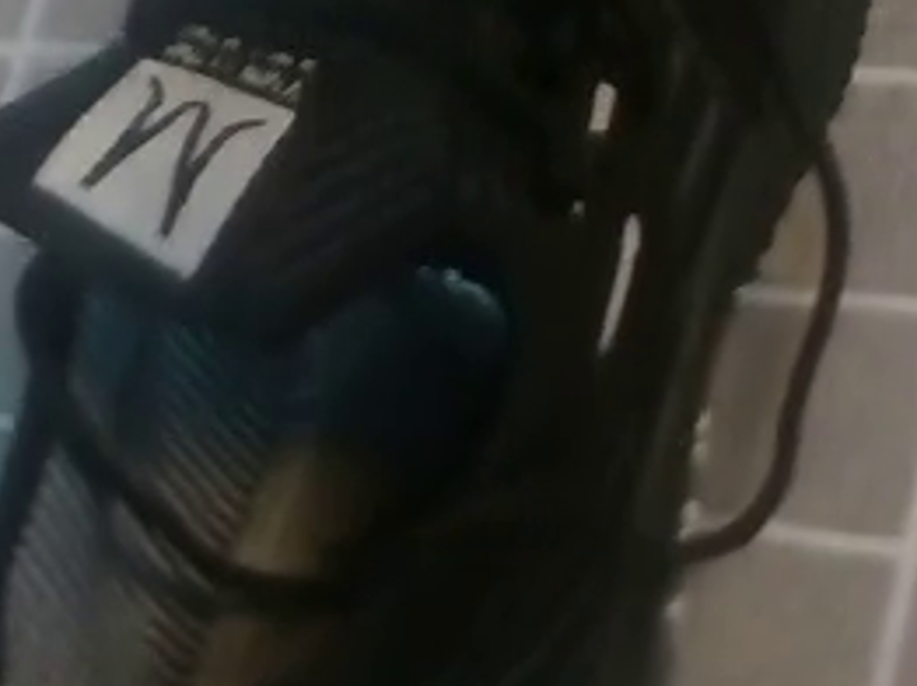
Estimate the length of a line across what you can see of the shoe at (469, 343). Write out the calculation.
True span ≈ 12.9 cm
Edges: (26, 343), (824, 343)
Span in pixels = 824 − 26 = 798 px
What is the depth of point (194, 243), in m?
0.28
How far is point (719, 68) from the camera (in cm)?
32.3
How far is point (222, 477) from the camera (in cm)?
32.2
